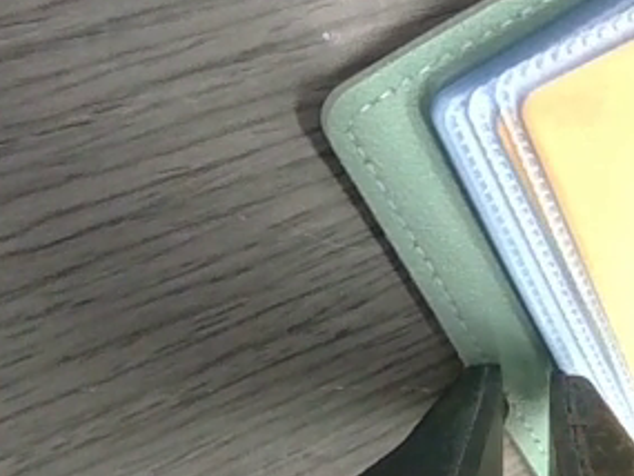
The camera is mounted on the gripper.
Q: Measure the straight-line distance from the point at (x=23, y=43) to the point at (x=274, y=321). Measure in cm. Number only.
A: 4.6
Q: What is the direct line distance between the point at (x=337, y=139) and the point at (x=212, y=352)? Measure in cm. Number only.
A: 3.3
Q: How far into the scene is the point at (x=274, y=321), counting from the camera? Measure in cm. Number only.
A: 13.4
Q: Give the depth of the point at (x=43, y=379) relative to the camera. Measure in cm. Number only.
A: 12.7
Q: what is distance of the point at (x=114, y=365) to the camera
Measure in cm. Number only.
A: 12.9
